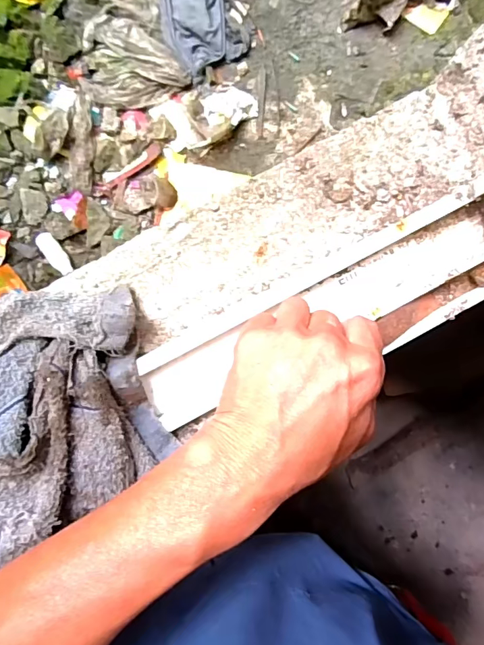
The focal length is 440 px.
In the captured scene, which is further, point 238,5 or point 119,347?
point 238,5

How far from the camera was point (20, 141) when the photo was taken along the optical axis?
1247 mm

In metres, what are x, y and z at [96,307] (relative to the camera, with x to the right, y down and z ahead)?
(-0.097, -0.009, 0.302)

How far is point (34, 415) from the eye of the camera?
27.2 cm

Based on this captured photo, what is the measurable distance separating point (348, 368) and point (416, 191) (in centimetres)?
19.3

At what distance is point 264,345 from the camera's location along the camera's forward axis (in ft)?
0.802

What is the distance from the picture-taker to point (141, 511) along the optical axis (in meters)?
0.226

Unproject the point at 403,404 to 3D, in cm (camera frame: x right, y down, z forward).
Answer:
(46.9, 24.1, 127.0)

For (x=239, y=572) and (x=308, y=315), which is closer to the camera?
(x=308, y=315)

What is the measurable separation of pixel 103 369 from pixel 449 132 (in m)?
0.320

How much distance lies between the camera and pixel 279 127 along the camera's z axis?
1.281 m

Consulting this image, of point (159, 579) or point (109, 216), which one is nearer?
point (159, 579)

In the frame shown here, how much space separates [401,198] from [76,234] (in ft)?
3.623

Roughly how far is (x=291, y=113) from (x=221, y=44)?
0.863 feet

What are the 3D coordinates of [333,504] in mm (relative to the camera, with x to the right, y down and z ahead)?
(270, 538, 1271)

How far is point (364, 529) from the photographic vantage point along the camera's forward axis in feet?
4.217

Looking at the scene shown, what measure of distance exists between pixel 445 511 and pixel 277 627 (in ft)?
4.192

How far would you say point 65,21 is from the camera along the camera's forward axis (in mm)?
1265

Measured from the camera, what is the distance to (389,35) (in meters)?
1.291

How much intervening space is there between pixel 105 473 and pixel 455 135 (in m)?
0.360

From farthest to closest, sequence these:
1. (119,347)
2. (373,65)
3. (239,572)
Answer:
(373,65), (239,572), (119,347)

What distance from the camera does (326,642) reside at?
27.3 centimetres

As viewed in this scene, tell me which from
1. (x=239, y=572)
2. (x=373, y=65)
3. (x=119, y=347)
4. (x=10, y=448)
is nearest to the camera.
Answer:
(x=10, y=448)
